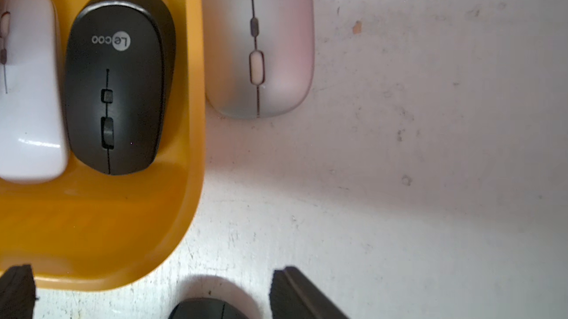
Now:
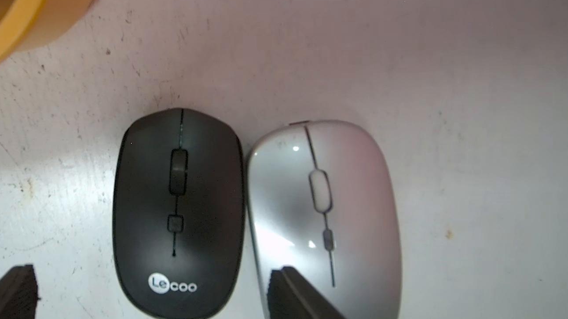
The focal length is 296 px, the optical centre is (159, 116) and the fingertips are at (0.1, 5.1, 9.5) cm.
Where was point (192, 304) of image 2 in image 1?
out of view
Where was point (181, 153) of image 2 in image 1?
out of view
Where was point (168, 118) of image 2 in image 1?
[211, 310]
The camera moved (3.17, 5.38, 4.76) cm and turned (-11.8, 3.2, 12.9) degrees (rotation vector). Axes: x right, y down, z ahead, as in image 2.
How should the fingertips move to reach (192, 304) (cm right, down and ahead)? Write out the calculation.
In image 1: out of view, so can't triangulate
Depth ≈ 12.8 cm
Right of the camera ≈ 1.4 cm
Down from the camera ≈ 7.6 cm
From the fingertips = (right, down, depth) − fingertips = (1.4, 7.6, 12.8) − (0.1, 5.1, 9.5) = (1.3, 2.5, 3.3) cm
Between the fingers? no
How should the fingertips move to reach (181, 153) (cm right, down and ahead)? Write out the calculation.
In image 1: out of view, so can't triangulate
Depth ≈ 12.5 cm
Right of the camera ≈ 1.0 cm
Down from the camera ≈ 1.4 cm
From the fingertips = (right, down, depth) − fingertips = (1.0, 1.4, 12.5) − (0.1, 5.1, 9.5) = (0.9, -3.7, 3.0) cm
Between the fingers? no
